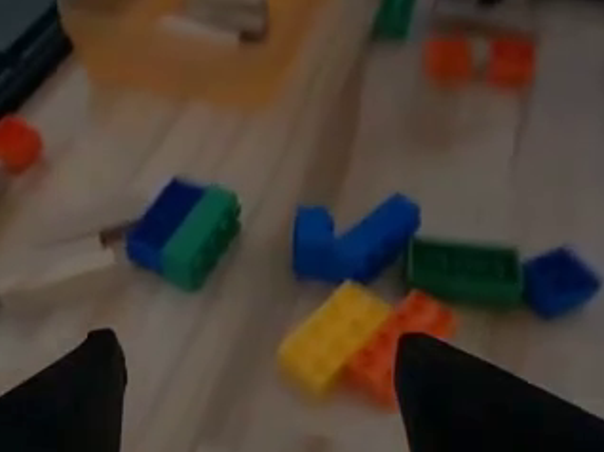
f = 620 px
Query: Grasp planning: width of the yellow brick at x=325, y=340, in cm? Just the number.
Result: 3.0
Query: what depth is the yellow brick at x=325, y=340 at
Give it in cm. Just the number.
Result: 33.7
